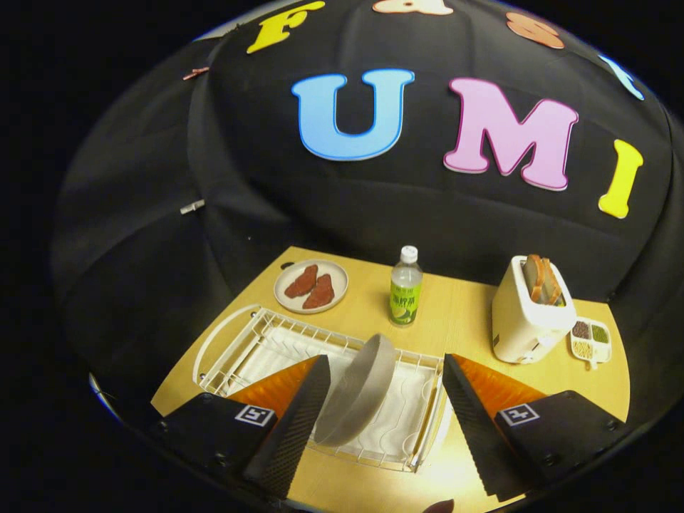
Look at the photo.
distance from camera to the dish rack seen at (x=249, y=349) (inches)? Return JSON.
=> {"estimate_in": 17.4}
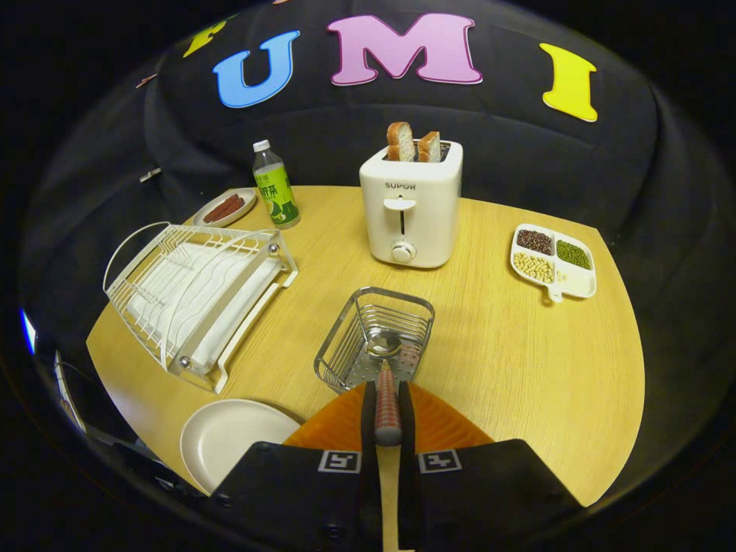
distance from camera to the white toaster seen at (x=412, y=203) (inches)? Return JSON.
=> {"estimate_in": 10.4}
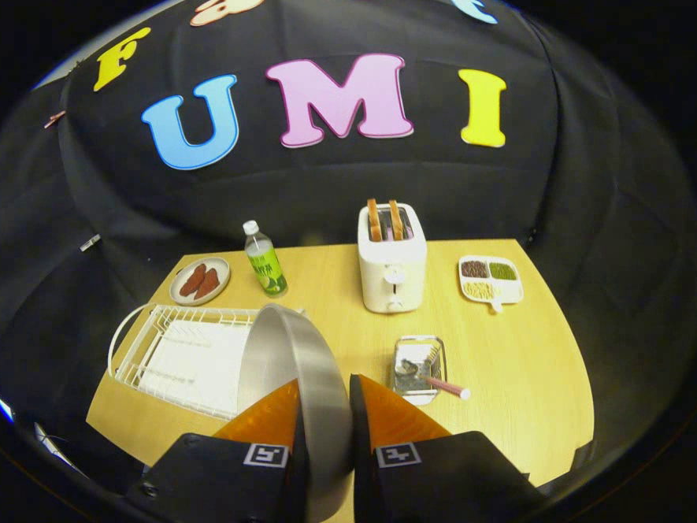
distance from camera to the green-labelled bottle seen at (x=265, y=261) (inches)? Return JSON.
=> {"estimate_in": 20.4}
